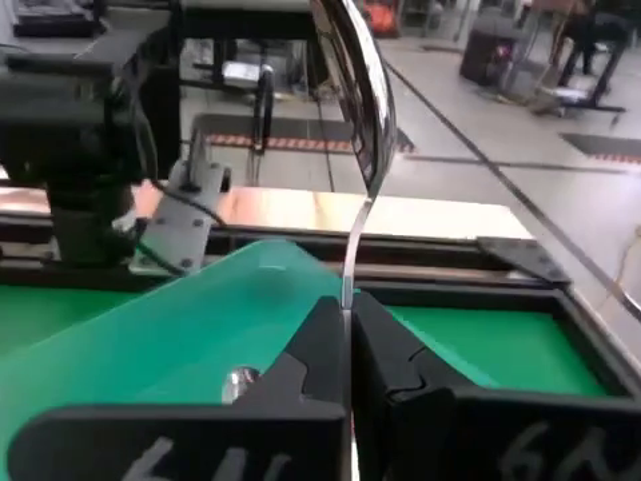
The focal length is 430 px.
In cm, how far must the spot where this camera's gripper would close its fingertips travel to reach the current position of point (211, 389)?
17.2

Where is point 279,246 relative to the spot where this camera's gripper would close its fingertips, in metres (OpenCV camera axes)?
(-0.031, -0.015, 0.178)

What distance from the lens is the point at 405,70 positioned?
4.42 m

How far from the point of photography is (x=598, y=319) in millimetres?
334

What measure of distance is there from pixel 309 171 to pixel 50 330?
2.14m

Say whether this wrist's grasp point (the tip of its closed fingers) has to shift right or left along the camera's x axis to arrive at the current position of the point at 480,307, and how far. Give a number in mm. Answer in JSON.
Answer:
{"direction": "right", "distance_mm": 122}

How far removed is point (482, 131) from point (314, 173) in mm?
1571

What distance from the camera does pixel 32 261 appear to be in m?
0.30

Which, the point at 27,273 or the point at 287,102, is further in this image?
the point at 287,102

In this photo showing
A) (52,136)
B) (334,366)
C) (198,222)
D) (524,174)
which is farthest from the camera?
(524,174)

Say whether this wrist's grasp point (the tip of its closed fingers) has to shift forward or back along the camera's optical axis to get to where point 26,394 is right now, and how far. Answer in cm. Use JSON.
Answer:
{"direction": "forward", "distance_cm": 7.4}

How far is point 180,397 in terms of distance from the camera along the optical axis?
24.4cm

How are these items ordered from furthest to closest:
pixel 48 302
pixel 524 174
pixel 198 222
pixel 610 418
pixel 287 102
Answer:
pixel 287 102, pixel 524 174, pixel 198 222, pixel 48 302, pixel 610 418

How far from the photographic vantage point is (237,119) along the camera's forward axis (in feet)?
8.74

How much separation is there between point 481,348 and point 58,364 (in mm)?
268

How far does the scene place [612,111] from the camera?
156.69 inches

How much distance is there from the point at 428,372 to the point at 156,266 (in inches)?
10.97

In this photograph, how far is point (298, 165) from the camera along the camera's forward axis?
7.891 ft

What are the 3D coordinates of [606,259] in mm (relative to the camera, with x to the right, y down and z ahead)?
(1302, 88, 2050)

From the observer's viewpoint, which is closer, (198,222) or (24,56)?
(24,56)

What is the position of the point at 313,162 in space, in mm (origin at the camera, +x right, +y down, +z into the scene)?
(-47, -443, 2460)

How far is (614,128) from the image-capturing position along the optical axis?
3.64 m

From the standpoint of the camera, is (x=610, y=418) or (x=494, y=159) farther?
(x=494, y=159)

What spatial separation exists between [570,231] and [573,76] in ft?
7.87

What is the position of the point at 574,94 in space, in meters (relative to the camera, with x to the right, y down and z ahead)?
(2.157, -1.247, 3.812)

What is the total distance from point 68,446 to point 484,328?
336 mm

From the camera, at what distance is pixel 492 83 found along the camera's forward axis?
4.11 m
